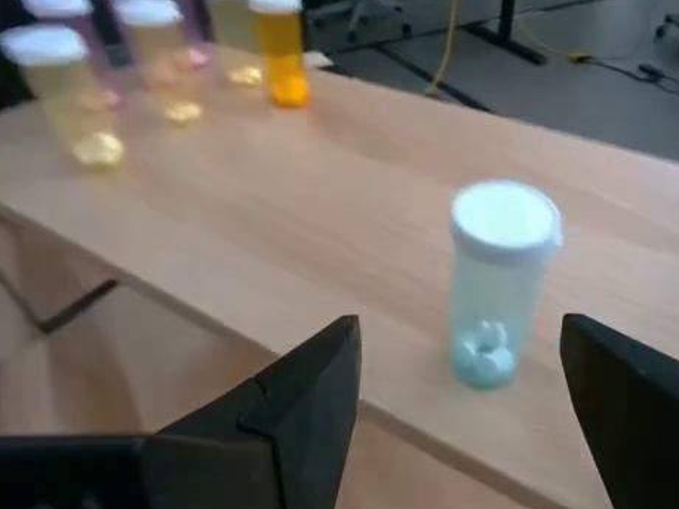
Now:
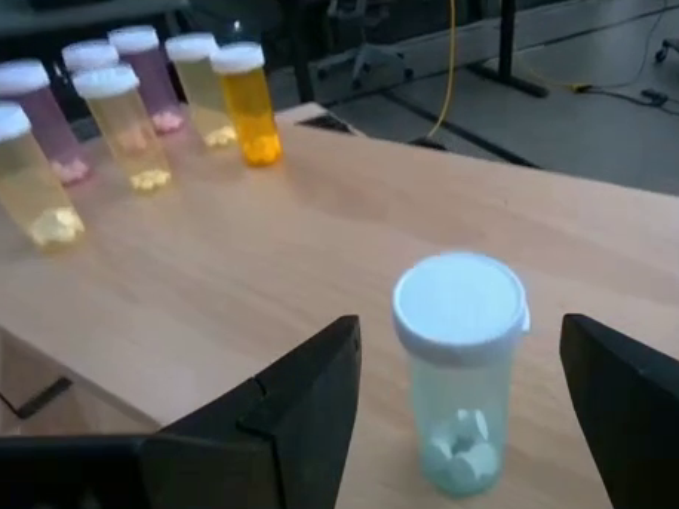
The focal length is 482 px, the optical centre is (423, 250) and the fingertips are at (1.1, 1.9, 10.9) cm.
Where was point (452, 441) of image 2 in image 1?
[478, 343]
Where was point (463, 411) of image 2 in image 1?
[486, 322]
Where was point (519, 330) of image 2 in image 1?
[553, 243]
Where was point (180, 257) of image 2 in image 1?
[219, 184]
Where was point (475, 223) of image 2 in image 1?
[488, 171]
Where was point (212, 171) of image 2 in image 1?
[239, 108]
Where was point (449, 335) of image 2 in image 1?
[496, 237]
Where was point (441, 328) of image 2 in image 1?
[489, 232]
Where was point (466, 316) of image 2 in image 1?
[510, 226]
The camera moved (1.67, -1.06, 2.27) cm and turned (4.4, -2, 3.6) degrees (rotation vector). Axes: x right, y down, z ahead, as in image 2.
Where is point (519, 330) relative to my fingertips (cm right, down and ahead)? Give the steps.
Same point in image 1: (553, 243)
Lens distortion: small
Corrected for the turn = (553, 243) rotated by (-4.4, 2, -3.6) degrees = (572, 271)
Parallax in y = 271 - 330 = -59 px
Pixels from centre = 271 - 250 = 21 px
Depth = (focal length * move down - pixels from centre * move ahead) / parallax = (482 * (-1.06) - 21 * 2.27) / (-59) = (-510.92 - 47.67) / (-59) = -558.59 / (-59) = 9.5 cm
Right of the camera = (x - centre x) * depth / focal length = (519 - 423) * 9.5 / 482 = 1.9 cm
Down from the camera = (y - centre y) * depth / focal length = (330 - 250) * 9.5 / 482 = 1.6 cm
From the fingertips = (right, down, depth) - fingertips = (1.9, 1.6, 9.5) - (1.1, 1.9, 10.9) = (0.8, -0.3, -1.4) cm
Is that point where the fingertips would close? yes
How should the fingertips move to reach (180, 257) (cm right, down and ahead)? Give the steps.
Same point in image 1: (219, 184)
Lens distortion: small
Corrected for the turn = (219, 184) rotated by (-4.4, 2, -3.6) degrees = (237, 234)
Parallax in x = 237 - 180 = 57 px
Pixels from centre = 237 - 423 = -186 px
Depth = (focal length * move right - pixels from centre * move ahead) / parallax = (482 * 1.67 - (-186) * 2.27) / 57 = (804.94 - (-422.22)) / 57 = 1227.16 / 57 = 21.5 cm
Right of the camera = (x - centre x) * depth / focal length = (180 - 423) * 21.5 / 482 = -10.8 cm
Down from the camera = (y - centre y) * depth / focal length = (257 - 250) * 21.5 / 482 = 0.3 cm
From the fingertips = (right, down, depth) - fingertips = (-10.8, 0.3, 21.5) - (1.1, 1.9, 10.9) = (-11.9, -1.6, 10.6) cm
Is that point where the fingertips would close? no
